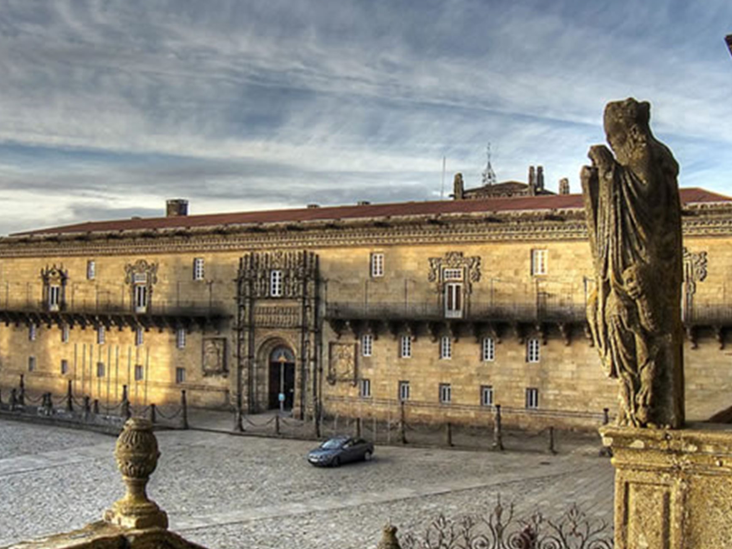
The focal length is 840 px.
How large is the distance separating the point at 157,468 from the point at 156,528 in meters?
20.4

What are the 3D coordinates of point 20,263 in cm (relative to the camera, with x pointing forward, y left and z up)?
(4439, 1838, 59)

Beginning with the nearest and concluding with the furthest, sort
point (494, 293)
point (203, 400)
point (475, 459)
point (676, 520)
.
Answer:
point (676, 520) → point (475, 459) → point (494, 293) → point (203, 400)

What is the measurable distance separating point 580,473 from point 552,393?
7105 millimetres

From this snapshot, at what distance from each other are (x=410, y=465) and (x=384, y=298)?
9.51 meters

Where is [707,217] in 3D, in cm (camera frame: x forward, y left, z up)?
(2791, -1130, 189)

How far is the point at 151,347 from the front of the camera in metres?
39.3

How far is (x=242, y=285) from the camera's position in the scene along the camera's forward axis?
120 feet

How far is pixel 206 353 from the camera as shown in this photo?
1478 inches

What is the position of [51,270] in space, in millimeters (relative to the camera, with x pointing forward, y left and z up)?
(42861, 16164, 204)

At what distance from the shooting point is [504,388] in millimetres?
31299

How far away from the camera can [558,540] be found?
12099 mm

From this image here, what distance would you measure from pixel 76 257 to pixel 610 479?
29.3 meters

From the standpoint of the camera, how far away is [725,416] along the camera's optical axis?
6.22 metres

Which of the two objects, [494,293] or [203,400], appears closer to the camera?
[494,293]

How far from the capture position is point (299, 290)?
1389 inches

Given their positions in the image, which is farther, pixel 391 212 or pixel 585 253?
pixel 391 212

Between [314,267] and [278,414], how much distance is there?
6.43 m

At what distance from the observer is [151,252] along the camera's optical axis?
3908 centimetres

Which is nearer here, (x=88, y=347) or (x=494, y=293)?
(x=494, y=293)

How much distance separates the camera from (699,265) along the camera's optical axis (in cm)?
2811

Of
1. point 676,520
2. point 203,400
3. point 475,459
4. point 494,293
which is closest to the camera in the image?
point 676,520

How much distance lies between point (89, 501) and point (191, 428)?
12.4 m
